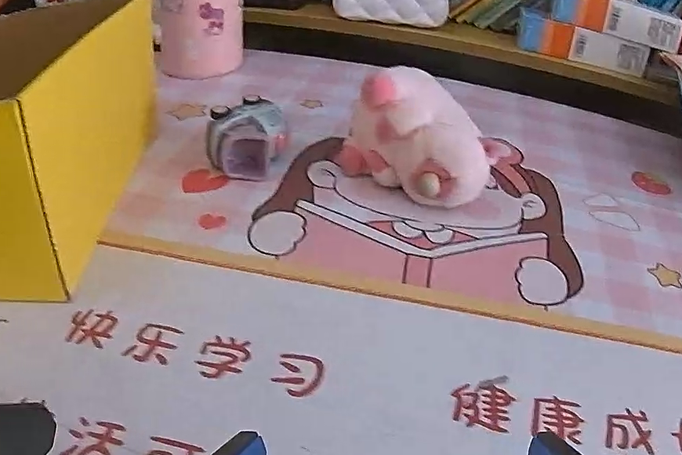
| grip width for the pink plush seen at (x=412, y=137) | 10 centimeters. |
